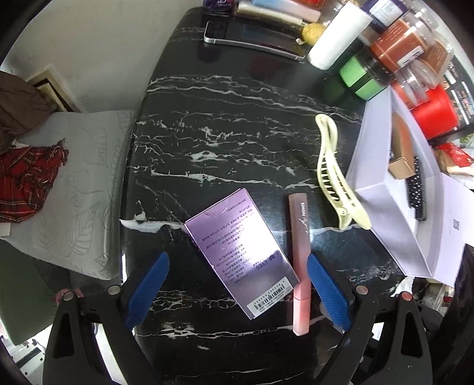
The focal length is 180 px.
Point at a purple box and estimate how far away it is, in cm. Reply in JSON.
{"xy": [231, 233], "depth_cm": 12.4}
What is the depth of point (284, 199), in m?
0.154
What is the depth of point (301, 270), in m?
0.135
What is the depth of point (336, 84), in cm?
20.3
